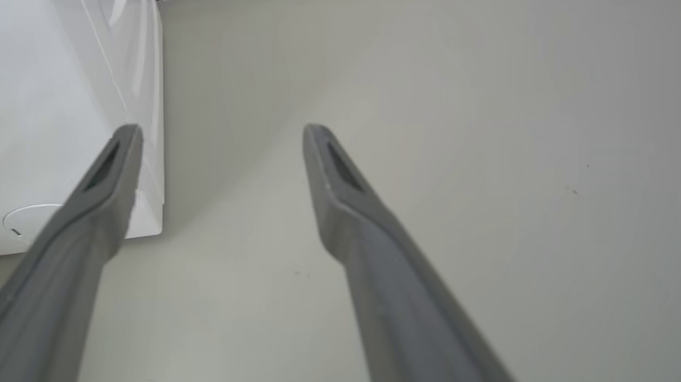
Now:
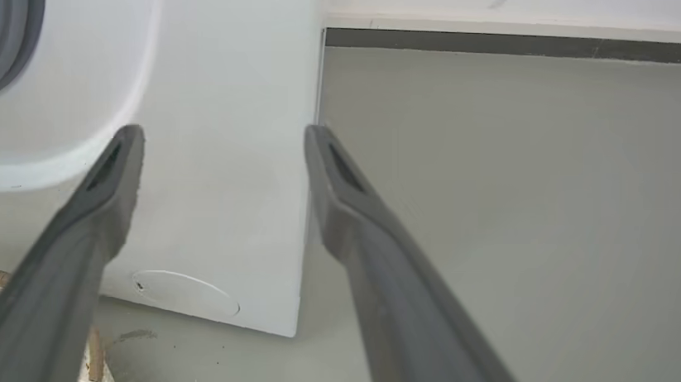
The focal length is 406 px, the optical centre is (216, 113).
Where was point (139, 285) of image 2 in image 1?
[15, 231]
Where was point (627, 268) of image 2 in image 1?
[403, 116]
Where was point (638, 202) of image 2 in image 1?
[410, 68]
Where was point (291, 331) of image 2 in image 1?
[158, 228]
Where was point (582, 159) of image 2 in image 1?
[370, 45]
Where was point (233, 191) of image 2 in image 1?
[42, 112]
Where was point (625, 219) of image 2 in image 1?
[401, 82]
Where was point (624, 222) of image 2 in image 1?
[400, 84]
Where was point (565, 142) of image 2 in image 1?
[357, 36]
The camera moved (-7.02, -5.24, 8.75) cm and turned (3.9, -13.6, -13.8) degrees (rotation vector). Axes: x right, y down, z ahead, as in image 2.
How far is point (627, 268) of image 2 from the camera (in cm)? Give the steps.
Same point in image 1: (403, 116)
Lens distortion: too large to triangulate
Depth by eye ≈ 45.4 cm
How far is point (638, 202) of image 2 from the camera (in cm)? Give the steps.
Same point in image 1: (410, 68)
Lens distortion: too large to triangulate
Depth by eye ≈ 51.2 cm
